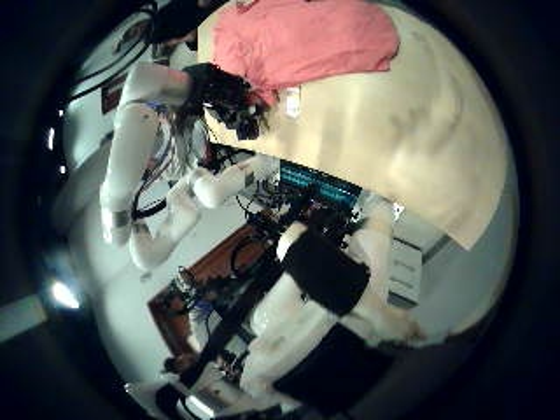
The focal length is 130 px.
Range to the point at x=223, y=139?
61.3 cm
Quick one: the point at x=186, y=153 or the point at x=300, y=202, which is farther out from the camera?
the point at x=186, y=153
Work out how far the point at x=235, y=119 is from the camera's viewpoint.
32.5 cm
Depth to the point at x=214, y=217, please.
191.2 cm
how far away is the point at x=343, y=167 from the camera in this shot
32.0 cm
Say the depth of the point at x=209, y=210.
201.6 cm
Find the distance between the point at x=186, y=153 and the point at x=214, y=217.
103.6 cm
